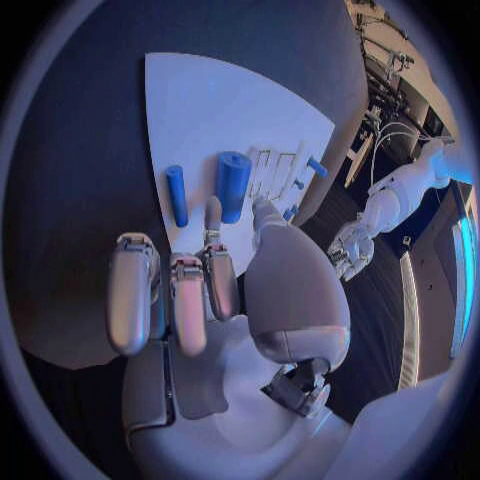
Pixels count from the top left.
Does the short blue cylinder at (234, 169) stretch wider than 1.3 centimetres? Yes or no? Yes
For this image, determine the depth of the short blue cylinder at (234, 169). 11.4 centimetres
